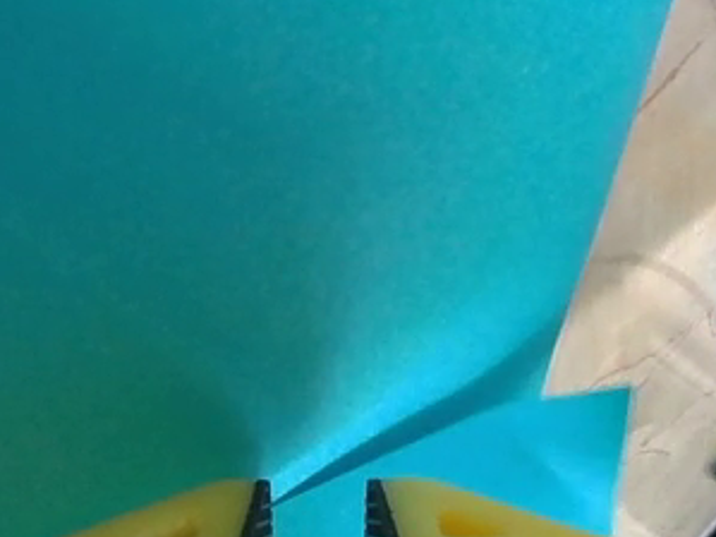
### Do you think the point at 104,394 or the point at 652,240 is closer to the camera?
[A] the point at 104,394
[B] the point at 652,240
A

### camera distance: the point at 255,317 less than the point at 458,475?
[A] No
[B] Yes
B

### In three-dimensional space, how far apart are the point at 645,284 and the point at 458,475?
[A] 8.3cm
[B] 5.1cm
B

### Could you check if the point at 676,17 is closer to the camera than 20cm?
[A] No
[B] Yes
B

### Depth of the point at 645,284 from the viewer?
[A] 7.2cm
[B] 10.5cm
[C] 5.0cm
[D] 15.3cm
D

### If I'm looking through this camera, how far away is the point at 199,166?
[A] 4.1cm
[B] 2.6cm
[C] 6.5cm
C

